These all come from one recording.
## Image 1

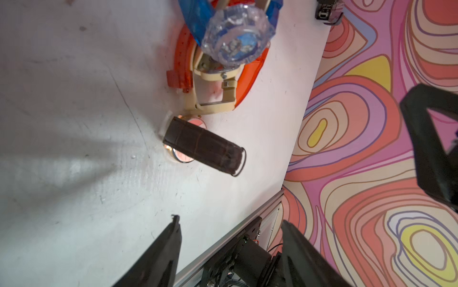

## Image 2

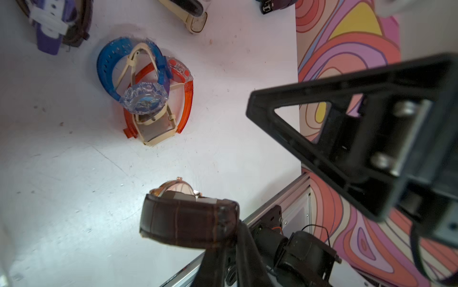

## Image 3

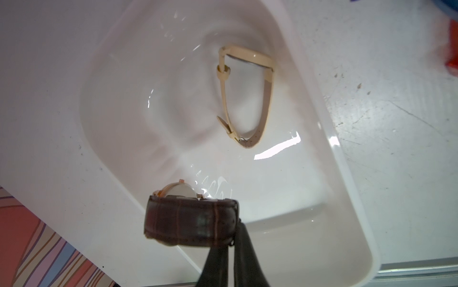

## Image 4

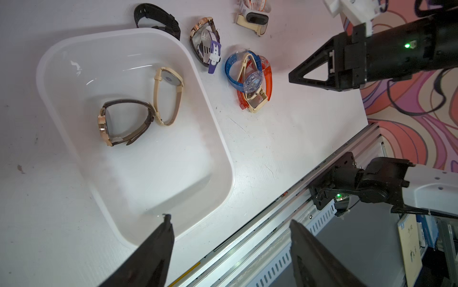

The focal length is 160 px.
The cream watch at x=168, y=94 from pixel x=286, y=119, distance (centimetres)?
approx. 26.6cm

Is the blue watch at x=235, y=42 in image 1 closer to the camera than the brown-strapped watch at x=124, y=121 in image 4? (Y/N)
Y

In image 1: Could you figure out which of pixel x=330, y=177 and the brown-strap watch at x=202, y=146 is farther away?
pixel x=330, y=177

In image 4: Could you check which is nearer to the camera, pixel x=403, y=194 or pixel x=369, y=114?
pixel x=403, y=194

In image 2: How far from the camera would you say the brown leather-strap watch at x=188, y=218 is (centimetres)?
approx. 7.9cm

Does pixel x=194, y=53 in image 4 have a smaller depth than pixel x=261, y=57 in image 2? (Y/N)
Y

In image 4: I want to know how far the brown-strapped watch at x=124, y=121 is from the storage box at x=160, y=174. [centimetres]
approx. 9.2cm

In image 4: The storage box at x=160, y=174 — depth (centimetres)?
approx. 25.6cm

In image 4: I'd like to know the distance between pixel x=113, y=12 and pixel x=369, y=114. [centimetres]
approx. 77.3cm

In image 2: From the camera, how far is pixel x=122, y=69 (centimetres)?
approx. 18.3cm

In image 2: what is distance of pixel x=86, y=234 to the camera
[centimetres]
approx. 16.9cm

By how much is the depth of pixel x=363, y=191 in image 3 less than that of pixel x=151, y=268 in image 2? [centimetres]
4.8cm

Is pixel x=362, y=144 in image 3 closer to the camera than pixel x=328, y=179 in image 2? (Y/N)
N

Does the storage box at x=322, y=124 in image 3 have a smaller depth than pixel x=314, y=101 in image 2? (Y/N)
N

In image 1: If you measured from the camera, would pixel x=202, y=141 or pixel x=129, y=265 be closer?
pixel x=202, y=141

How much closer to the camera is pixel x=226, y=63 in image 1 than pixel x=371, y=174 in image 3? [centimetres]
5.2cm

